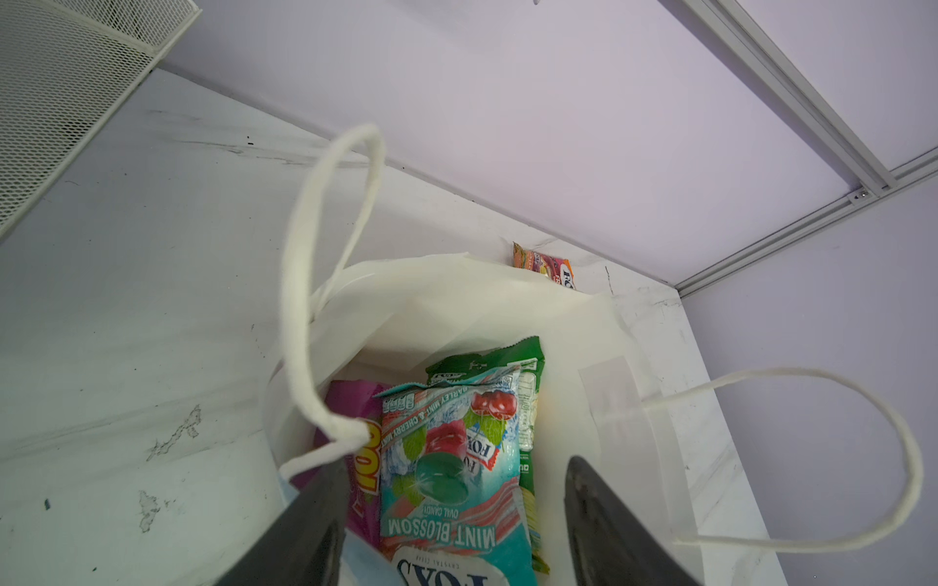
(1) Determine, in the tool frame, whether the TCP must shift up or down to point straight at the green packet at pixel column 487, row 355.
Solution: down
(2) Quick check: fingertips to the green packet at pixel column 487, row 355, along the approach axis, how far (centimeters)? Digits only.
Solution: 19.2
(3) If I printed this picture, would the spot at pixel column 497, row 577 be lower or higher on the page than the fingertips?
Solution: lower
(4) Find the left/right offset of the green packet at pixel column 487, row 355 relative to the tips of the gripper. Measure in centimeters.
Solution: right 2.9
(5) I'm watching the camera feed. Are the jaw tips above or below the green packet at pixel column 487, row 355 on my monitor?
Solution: below
